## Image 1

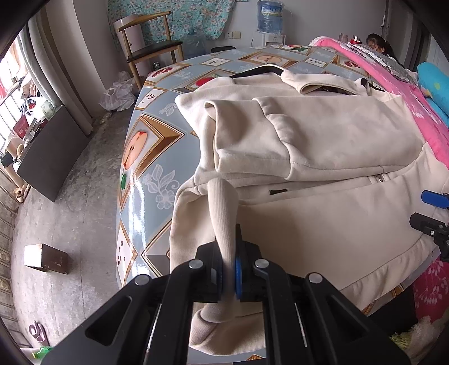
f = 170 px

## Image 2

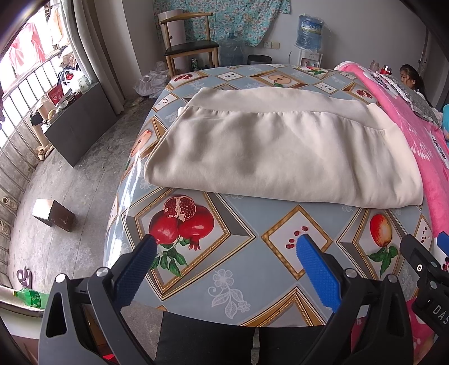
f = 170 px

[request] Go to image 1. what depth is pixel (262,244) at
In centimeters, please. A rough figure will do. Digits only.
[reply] 12
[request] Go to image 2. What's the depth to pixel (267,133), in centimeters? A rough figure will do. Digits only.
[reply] 23
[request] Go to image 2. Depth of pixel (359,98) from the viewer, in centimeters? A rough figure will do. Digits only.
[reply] 33
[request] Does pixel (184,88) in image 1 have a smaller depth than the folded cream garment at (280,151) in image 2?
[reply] No.
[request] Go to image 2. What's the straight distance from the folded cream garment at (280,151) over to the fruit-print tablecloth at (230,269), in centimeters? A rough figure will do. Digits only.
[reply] 15
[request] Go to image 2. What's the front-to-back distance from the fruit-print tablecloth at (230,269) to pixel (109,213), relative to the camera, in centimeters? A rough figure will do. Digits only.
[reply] 54
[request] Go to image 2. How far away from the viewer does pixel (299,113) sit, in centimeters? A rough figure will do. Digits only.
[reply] 23
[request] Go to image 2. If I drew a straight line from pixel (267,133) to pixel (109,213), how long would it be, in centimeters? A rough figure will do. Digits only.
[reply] 80
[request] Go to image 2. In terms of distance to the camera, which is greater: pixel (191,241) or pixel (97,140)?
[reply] pixel (97,140)
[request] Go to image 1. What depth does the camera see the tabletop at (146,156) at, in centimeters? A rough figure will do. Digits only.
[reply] 19
